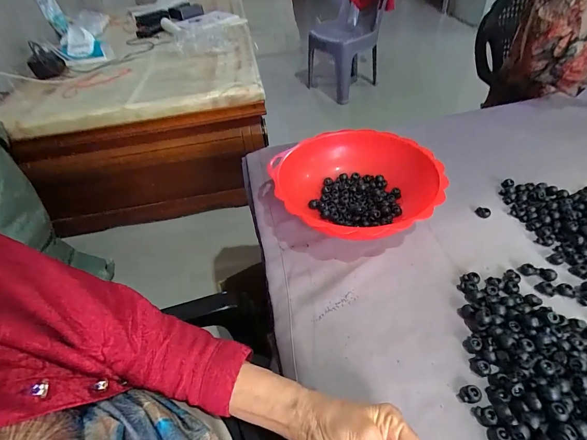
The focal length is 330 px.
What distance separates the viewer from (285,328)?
40.2 centimetres

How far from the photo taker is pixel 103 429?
26.2 cm

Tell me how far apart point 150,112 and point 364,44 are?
4.546 ft

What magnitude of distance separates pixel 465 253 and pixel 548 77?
510 millimetres

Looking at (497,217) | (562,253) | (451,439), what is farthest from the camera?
(497,217)

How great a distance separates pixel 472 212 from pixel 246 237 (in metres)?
0.876

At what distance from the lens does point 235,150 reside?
3.912 feet

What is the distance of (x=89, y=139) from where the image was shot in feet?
3.634

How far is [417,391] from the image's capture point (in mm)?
337

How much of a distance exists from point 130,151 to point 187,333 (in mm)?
994

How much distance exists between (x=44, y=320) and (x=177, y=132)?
3.213ft

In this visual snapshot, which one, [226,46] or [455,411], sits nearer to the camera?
[455,411]

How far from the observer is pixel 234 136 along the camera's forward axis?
1.169m

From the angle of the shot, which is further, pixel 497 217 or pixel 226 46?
pixel 226 46

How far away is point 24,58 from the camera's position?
129.0 centimetres

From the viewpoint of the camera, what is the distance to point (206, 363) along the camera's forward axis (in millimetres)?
324

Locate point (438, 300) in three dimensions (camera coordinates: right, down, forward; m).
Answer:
(0.180, 0.100, 0.409)

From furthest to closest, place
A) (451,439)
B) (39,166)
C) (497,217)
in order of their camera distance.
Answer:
(39,166), (497,217), (451,439)

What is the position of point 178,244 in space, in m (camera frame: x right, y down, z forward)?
(-0.452, 0.095, 1.297)

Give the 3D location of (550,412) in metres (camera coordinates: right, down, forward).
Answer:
(0.230, 0.172, 0.295)

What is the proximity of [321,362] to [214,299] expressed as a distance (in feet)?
0.598

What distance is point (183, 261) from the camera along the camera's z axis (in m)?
1.286

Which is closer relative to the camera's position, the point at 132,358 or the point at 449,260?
the point at 132,358
